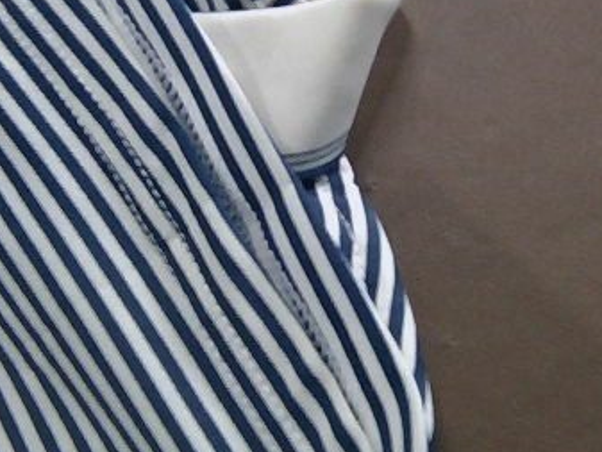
Question: what is distance between the point at 413,408 and the point at 40,397
Give it in cm. Just the number.
Answer: 8.9

Question: How far is the point at 492,256 from the point at 43,125? Give it in cm. Just the number.
Answer: 10.9

Question: Find the depth of the point at 492,256. Give it in cm. Just the number.
Answer: 19.1

Question: How far into the scene is the point at 43,125, counting from the camera? Give it in cm. Just the number.
Answer: 19.4

Question: What's the z-distance of the point at 481,177 from the camera? Give it in cm. Just the number.
Answer: 19.2

Question: What's the camera depth reading for the point at 40,397? Give it in cm. Just the number.
Answer: 19.6

Question: Could you estimate how far the point at 74,24 is from the camera? Give it in cm. Just the number.
Answer: 19.5

Question: How far does the camera sit from the point at 234,245? Give it in cm. Just the number.
Answer: 18.4

